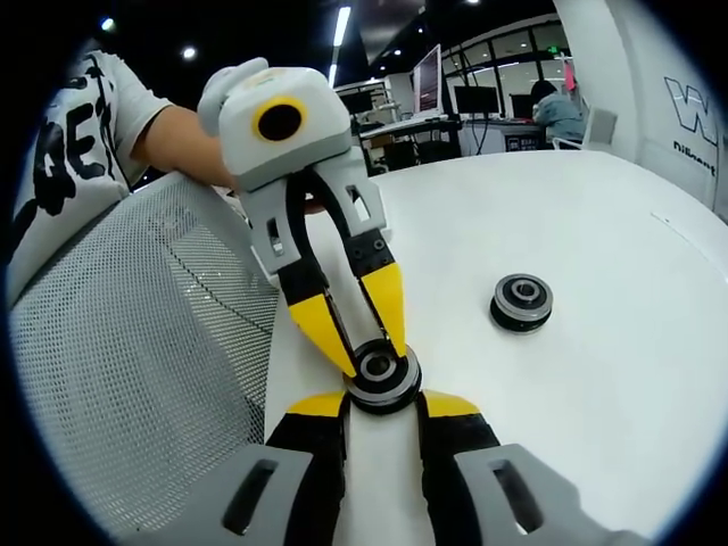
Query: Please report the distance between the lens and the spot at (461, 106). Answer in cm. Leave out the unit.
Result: 181.3
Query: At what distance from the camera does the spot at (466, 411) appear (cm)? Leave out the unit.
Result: 8.1
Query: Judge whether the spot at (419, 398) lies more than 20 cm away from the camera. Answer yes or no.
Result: no
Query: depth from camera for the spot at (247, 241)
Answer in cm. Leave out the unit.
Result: 25.9
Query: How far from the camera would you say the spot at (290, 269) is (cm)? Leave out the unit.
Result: 12.3
